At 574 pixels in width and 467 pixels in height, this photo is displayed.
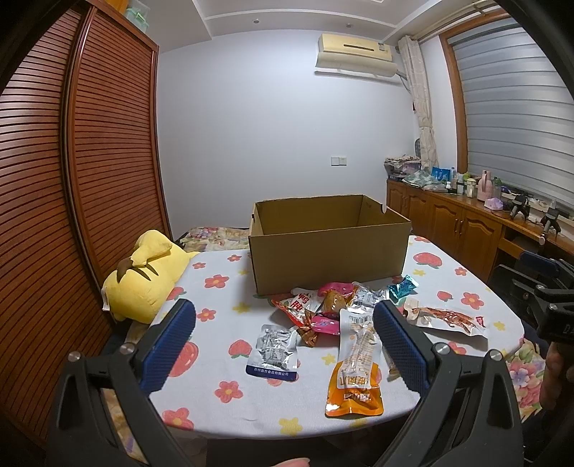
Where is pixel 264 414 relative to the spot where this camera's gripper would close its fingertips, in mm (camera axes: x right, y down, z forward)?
(-23, 163, 58)

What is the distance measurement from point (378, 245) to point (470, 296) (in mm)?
234

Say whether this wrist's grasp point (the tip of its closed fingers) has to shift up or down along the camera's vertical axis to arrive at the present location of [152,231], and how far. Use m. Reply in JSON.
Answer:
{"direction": "up", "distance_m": 0.059}

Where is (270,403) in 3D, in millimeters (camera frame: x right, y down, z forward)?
(-18, 191, 204)

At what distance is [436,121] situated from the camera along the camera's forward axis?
64.09 inches

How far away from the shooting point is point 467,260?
1.15 metres

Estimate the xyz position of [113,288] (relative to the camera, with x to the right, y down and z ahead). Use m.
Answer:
(-0.508, 0.148, 0.490)

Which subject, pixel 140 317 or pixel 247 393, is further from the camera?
pixel 140 317

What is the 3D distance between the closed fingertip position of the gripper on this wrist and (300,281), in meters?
0.27

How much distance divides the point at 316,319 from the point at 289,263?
113 mm

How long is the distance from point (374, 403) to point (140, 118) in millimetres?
1418

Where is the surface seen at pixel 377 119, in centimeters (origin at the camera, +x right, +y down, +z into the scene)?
(100.2, -129.4, 200.9)

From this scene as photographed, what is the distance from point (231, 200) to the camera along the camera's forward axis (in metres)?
2.23

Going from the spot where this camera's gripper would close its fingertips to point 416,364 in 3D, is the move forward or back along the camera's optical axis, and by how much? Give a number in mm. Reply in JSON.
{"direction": "back", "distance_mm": 69}

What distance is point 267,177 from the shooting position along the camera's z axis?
7.138 feet

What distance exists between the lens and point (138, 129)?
881 millimetres

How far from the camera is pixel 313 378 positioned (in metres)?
0.23

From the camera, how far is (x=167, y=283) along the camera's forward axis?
2.147 feet

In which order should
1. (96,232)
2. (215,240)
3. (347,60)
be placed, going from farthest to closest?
(347,60), (215,240), (96,232)

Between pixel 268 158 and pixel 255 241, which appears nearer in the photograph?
pixel 255 241

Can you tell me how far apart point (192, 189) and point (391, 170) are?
2.14m

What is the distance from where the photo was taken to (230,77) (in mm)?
1745

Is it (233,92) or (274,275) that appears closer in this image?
(274,275)

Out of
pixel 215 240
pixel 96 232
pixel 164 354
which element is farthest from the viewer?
pixel 215 240

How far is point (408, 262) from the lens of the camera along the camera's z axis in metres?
0.47

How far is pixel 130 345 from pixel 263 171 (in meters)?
2.21

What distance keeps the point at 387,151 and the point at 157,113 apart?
8.407ft
